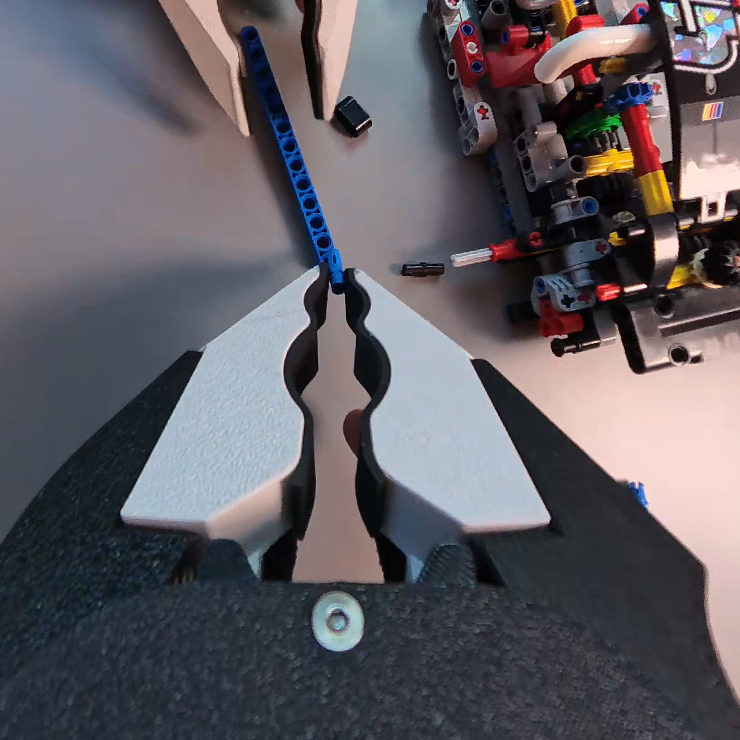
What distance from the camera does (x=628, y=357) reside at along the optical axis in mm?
148

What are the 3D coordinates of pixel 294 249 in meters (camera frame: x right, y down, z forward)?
(-0.030, -0.049, 0.167)

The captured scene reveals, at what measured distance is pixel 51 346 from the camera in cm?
14.9

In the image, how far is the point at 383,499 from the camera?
76mm

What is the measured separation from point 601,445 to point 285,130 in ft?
0.588

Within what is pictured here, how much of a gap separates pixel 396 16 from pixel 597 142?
0.101 metres

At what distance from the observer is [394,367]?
94mm

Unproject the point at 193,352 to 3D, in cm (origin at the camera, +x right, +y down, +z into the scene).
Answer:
(-3.9, -0.5, 9.4)

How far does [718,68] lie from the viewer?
123 mm

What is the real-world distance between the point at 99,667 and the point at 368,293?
0.291ft

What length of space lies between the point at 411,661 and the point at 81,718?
0.107 ft

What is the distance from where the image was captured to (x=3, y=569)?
5.9cm

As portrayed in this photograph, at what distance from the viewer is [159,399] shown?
0.083 m

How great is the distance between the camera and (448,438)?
80mm

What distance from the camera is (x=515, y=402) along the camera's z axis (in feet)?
0.289

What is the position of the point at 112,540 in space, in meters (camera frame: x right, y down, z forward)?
(-0.036, 0.023, 0.063)

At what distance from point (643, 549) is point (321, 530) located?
0.121 m
